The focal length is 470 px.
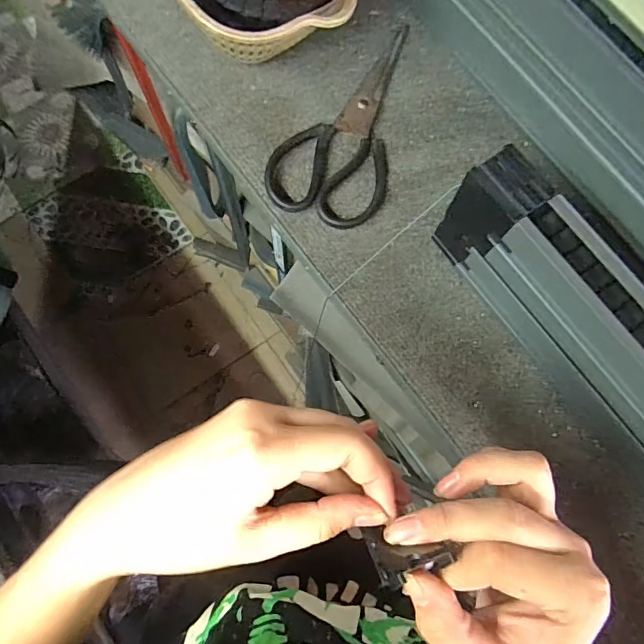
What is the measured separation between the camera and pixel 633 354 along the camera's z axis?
296mm

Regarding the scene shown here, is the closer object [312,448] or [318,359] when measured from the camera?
[312,448]

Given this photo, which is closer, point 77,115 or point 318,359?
point 318,359

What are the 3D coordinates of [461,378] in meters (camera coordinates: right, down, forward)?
(0.112, 0.046, 0.380)

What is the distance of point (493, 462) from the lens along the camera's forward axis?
20.9 cm

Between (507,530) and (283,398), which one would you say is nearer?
(507,530)

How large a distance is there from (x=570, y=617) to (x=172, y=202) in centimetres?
166.7

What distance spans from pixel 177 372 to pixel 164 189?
2.169 ft

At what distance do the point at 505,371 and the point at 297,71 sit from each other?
13.20 inches

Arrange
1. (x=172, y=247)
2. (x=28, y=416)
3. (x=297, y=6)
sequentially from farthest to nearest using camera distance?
1. (x=172, y=247)
2. (x=28, y=416)
3. (x=297, y=6)

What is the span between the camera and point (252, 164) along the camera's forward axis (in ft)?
1.401

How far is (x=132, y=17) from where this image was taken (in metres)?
0.468

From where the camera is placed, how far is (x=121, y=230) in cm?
166.7

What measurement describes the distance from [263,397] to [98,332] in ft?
1.991

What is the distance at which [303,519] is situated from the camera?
0.640 ft

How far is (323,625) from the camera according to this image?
0.822 feet

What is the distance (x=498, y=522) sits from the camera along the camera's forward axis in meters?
0.188

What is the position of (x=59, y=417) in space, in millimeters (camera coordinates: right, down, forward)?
(-723, 265, 1245)

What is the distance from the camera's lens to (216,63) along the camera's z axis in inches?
17.86

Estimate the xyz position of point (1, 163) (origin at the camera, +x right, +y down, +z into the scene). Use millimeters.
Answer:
(-1171, -576, 1686)

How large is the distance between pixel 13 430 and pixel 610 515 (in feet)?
4.078

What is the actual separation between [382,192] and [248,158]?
12.5 centimetres

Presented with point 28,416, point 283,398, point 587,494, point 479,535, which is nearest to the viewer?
point 479,535
